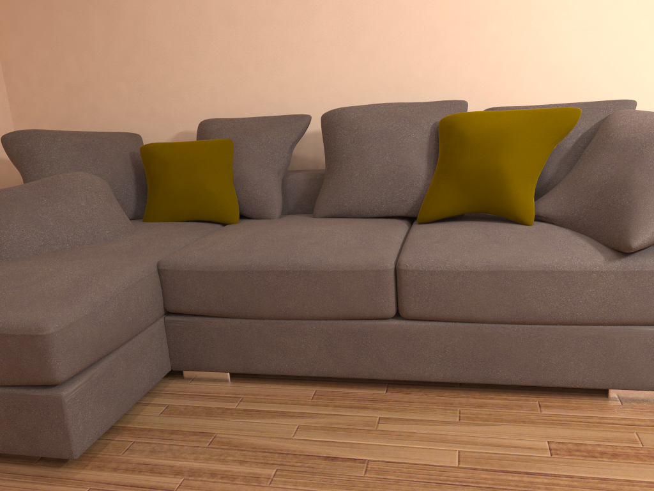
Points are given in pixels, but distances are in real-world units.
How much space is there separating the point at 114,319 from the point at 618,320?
1.79 metres

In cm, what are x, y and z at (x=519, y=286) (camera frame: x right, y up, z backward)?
(69, -14, -202)

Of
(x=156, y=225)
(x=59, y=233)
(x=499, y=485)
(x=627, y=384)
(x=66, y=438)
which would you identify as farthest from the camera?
(x=156, y=225)

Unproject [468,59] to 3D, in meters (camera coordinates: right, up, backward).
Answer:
(0.80, 1.06, -3.22)

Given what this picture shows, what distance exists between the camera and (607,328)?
2.00m

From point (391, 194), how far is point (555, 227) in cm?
79

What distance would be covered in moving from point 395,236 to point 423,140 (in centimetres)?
60

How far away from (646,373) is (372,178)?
143 centimetres

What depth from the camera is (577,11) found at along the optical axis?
3.04m

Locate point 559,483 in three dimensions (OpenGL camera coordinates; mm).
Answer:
(686, -701, -1670)

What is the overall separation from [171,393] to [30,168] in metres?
1.51

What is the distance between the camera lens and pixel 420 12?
3.22 m

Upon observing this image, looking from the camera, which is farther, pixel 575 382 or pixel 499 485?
pixel 575 382

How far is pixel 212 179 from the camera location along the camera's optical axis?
3021 millimetres

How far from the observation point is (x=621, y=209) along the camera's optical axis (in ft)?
6.57

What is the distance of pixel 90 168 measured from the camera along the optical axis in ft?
10.1

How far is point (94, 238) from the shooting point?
102 inches

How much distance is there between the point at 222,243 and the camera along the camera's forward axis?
8.18ft

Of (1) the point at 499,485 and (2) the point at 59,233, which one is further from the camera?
(2) the point at 59,233

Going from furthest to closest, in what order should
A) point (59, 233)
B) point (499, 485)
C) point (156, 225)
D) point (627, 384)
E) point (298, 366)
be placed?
point (156, 225), point (59, 233), point (298, 366), point (627, 384), point (499, 485)

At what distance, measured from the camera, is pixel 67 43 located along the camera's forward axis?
148 inches

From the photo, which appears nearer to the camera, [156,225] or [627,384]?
[627,384]

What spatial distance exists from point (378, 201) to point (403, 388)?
3.10 feet
